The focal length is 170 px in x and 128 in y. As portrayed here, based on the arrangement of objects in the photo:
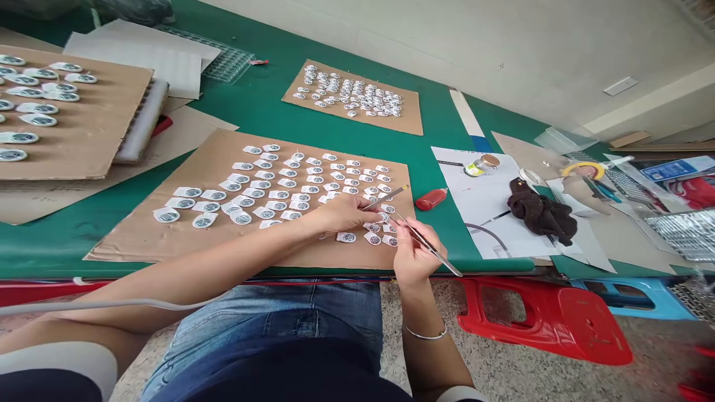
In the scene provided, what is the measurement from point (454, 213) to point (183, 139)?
0.57 meters

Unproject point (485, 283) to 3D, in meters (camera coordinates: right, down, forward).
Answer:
(0.661, 0.620, 0.954)

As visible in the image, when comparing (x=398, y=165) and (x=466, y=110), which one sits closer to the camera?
(x=398, y=165)

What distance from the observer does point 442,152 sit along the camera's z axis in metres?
0.52

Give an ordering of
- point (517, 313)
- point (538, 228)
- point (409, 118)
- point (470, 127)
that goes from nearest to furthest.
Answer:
point (538, 228)
point (409, 118)
point (470, 127)
point (517, 313)

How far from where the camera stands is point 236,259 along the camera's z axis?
0.588 ft

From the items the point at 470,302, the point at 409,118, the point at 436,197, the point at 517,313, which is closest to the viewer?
the point at 436,197

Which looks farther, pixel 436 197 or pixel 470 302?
pixel 470 302

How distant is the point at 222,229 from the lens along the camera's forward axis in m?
0.24

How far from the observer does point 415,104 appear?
62.6cm

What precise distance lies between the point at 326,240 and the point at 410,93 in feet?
2.50

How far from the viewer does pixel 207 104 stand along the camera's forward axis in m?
0.38

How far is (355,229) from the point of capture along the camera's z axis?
0.971ft

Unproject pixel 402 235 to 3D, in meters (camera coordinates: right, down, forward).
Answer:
(0.051, 0.066, 0.234)

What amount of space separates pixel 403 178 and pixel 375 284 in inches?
13.69

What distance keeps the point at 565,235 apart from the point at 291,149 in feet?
2.23

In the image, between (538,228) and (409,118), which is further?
(409,118)

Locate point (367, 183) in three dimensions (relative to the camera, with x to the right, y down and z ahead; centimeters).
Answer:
(0.5, -4.1, 36.8)

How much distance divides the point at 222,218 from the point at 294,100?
1.442ft

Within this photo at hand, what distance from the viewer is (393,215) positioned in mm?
341

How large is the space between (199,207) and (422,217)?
1.250ft

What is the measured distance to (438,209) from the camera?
0.39 metres

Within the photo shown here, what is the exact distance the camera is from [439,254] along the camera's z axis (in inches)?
8.21
